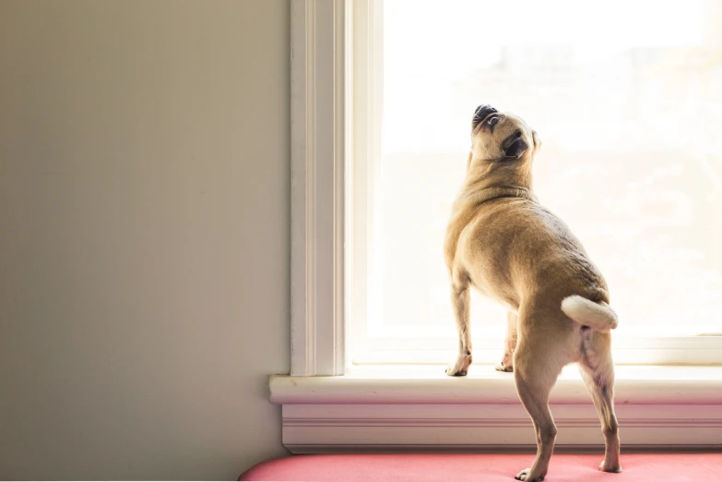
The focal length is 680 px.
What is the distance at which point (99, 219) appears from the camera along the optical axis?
1.31 m

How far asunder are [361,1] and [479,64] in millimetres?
291

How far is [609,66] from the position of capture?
4.90ft

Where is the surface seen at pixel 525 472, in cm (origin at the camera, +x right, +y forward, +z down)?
(26, 108, 37)

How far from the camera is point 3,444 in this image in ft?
4.33

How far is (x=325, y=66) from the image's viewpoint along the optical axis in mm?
1307

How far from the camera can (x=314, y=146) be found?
1.31 metres

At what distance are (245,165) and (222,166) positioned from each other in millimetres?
45

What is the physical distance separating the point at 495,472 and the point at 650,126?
32.9 inches

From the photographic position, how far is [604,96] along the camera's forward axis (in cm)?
150

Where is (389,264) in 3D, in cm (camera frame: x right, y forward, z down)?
(6, 151, 5)

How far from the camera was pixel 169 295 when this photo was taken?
1.32m

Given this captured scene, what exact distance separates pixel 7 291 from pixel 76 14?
21.6 inches

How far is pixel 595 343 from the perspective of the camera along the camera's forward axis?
1.04 meters

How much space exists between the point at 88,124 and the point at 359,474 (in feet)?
2.71

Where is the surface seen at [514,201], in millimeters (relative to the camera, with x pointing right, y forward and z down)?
(264, 1173, -68)

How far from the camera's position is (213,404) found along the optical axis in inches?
52.4

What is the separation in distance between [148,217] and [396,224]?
52cm
